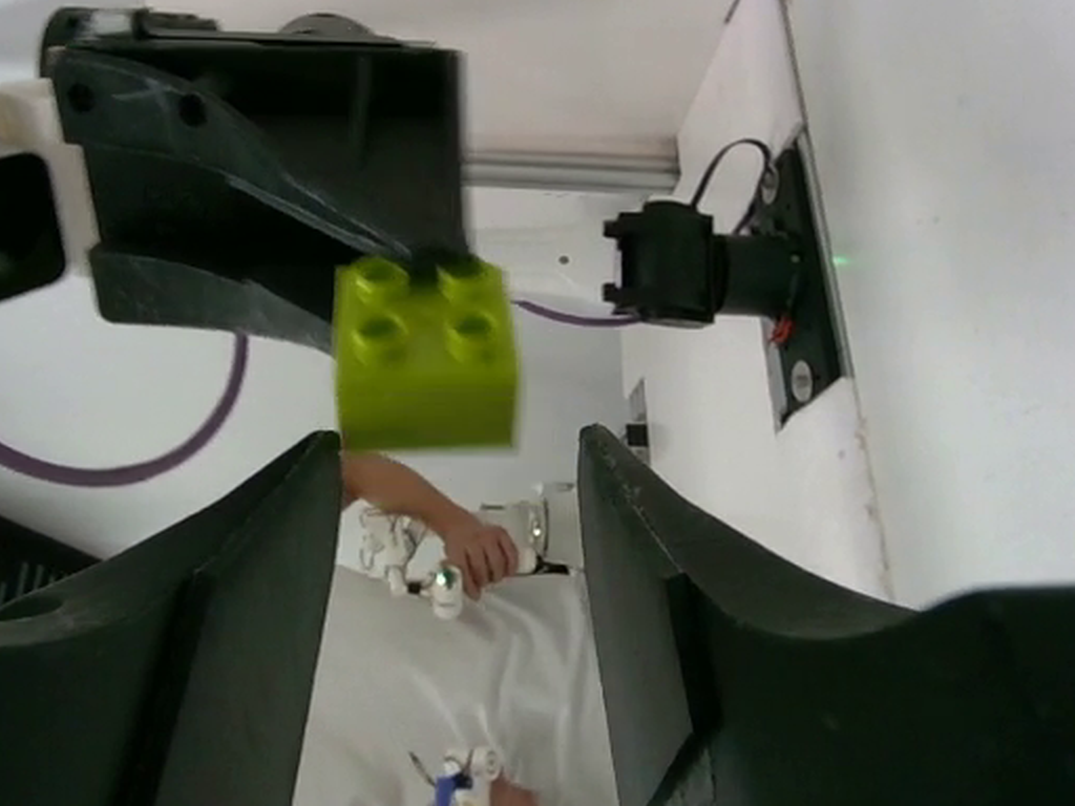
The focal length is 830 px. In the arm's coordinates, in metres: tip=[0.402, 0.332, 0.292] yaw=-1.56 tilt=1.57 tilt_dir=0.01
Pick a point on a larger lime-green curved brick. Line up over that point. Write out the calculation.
Larger lime-green curved brick: pixel (427, 351)
Spot straight below the gripper: (460, 442)
Offset right in the picture ≈ 0.017 m (measured parallel to the ground, though from here the point appears left of the landing spot)
Offset up in the picture ≈ 0.006 m
Picture right, in the arm's axes = (cos(yaw), sin(yaw)) = (cos(-1.56), sin(-1.56)) = (0.011, -1.000)
Picture up, in the arm's axes = (-sin(yaw), cos(yaw)) = (1.000, 0.011)
Move = offset right * picture right + offset up * picture up = 0.017 * (0.011, -1.000) + 0.006 * (1.000, 0.011) = (0.006, -0.017) m
Target = tip + move = (0.402, 0.332) + (0.006, -0.017) = (0.408, 0.315) m
Length of the move = sqrt(0.006^2 + (-0.017)^2) = 0.018 m
Already lined up (within 0.02 m)? 0.018 < 0.02, so yes
